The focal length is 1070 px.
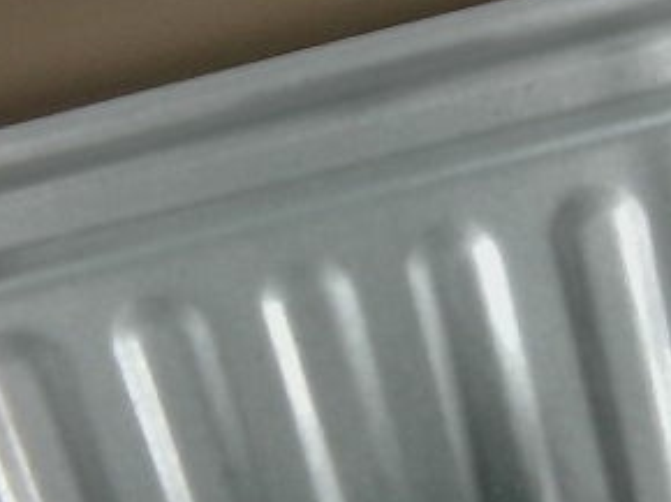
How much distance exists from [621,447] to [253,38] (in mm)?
76

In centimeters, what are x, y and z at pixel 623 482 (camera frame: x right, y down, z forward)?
(4.1, 3.3, 14.9)

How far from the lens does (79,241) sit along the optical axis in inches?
5.77

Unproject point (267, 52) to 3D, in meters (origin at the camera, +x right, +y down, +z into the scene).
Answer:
(-0.009, -0.026, 0.142)

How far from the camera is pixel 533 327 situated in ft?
0.475

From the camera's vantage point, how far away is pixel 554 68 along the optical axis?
0.449 ft

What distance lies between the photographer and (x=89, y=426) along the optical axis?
0.152 metres

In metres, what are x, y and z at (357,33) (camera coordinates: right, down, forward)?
(0.003, -0.028, 0.141)

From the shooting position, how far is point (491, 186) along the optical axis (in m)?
0.141

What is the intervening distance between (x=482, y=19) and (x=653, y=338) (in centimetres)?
5.0

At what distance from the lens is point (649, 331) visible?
0.472 ft

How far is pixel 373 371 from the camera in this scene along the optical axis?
5.82 inches

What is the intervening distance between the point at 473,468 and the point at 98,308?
0.056m

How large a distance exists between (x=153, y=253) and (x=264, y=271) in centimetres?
1.5

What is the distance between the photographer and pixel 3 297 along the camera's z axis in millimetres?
149

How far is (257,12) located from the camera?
5.55 inches

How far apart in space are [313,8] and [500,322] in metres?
0.049

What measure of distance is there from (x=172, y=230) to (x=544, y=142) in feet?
0.166
